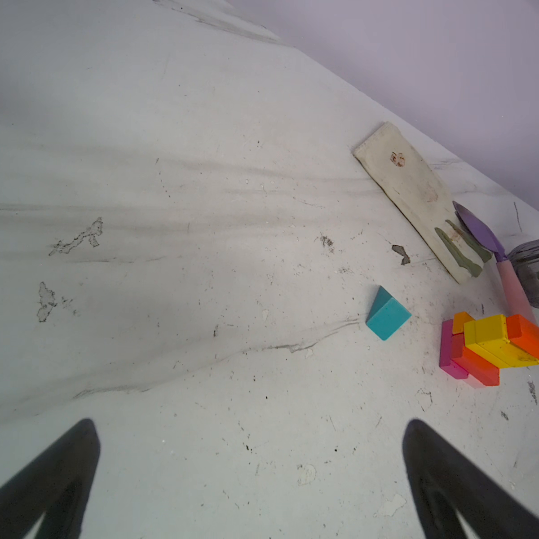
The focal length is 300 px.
To lose sight of the blue block at pixel (389,315) as quickly as possible by panning, which way should the camera go, right or left?
Left

After a horizontal flip of the picture, would the blue block at pixel (389,315) sit further to the left or right than the notched yellow block at pixel (491,328)?
Right

